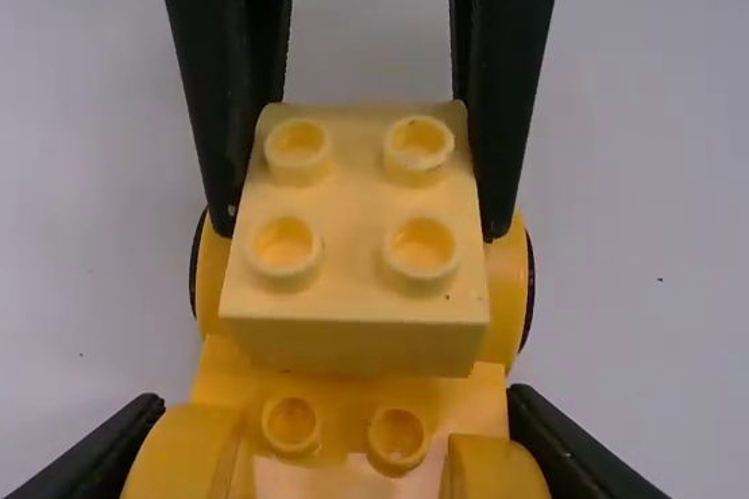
Report fingertip-to-yellow block @ (354, 278) range.

Around 3.8 cm, I'd say.

